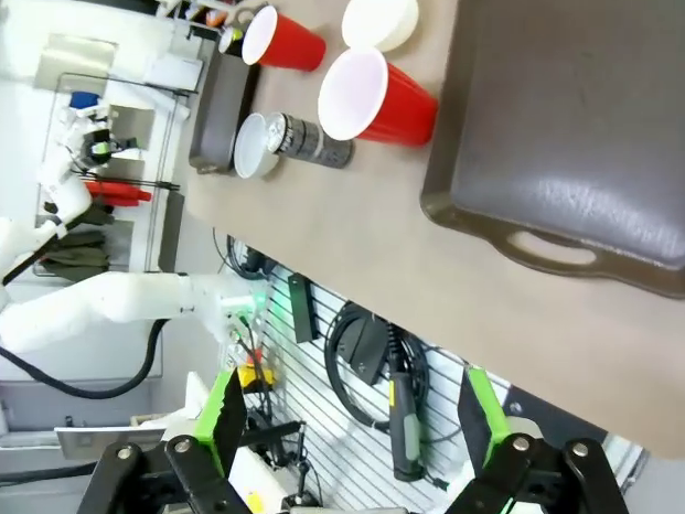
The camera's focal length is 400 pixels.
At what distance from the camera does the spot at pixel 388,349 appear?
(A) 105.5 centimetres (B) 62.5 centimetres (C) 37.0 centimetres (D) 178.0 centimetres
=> B
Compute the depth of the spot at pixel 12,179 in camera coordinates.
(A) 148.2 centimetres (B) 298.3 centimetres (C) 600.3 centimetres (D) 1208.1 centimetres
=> B
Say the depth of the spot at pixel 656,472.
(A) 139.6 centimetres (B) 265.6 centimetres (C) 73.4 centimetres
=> C
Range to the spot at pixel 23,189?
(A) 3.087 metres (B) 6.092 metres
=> A
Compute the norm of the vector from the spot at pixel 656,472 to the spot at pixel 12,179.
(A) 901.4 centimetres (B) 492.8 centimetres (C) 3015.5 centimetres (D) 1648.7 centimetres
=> B
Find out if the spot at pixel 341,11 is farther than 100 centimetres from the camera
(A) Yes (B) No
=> B
